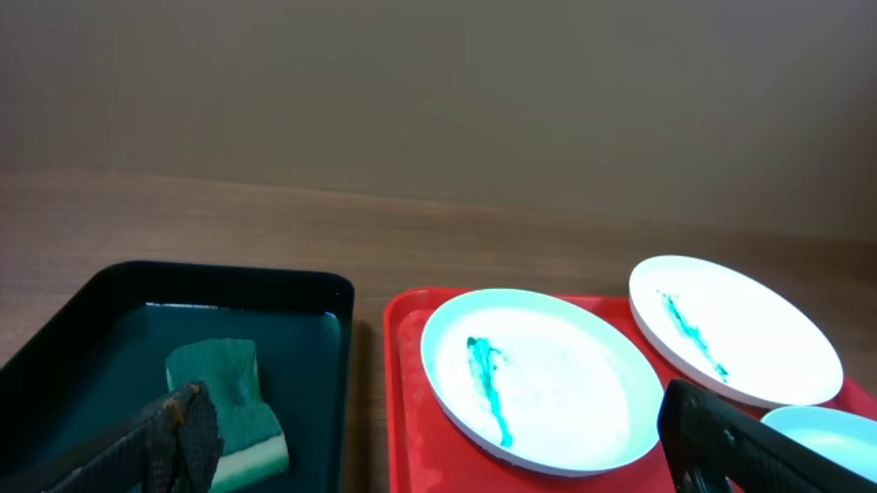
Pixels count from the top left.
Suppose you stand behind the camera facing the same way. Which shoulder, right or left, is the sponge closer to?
Left.
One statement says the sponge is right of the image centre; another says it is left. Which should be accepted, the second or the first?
The second.
